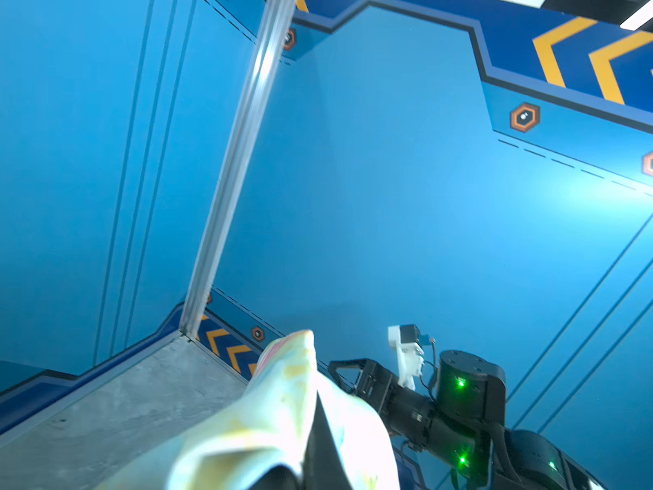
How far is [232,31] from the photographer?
52.0cm

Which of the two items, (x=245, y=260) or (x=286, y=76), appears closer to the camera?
(x=286, y=76)

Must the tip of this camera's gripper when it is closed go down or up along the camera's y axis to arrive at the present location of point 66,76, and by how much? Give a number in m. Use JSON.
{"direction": "up", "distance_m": 0.252}

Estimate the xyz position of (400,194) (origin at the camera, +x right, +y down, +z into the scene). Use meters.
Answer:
(0.152, -0.101, 0.593)

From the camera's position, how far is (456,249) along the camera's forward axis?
581 mm

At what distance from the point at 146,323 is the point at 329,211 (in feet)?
1.777

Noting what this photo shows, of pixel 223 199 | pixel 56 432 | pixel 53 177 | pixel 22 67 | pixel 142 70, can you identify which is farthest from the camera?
pixel 223 199

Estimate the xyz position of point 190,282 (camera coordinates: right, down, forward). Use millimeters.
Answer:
(-402, 103, 769)

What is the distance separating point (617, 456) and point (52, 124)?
1054mm

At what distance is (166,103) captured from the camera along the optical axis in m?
0.460

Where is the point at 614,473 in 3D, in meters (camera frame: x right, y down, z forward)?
(0.529, 0.393, 0.573)

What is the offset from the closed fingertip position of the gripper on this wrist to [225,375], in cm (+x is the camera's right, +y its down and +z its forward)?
(-27.0, 28.2, 63.5)

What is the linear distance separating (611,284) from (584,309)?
2.18 inches

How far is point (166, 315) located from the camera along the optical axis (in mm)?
732

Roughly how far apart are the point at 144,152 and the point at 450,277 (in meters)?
0.633

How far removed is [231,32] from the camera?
0.518 m

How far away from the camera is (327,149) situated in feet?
2.041

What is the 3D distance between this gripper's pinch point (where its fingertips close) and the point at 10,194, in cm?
47.0

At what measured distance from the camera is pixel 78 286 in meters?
0.455

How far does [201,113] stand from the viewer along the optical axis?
0.541 meters

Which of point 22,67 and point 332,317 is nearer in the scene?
point 22,67

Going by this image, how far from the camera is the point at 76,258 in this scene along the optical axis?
1.415ft

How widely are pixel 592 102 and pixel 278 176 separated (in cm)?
58.1

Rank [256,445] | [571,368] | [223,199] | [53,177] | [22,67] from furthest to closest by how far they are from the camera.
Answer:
1. [223,199]
2. [571,368]
3. [53,177]
4. [22,67]
5. [256,445]

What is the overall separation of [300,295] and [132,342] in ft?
1.439

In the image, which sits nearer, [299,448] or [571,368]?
[299,448]

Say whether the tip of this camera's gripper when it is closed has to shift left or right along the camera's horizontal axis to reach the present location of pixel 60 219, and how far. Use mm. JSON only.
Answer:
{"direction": "left", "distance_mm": 399}
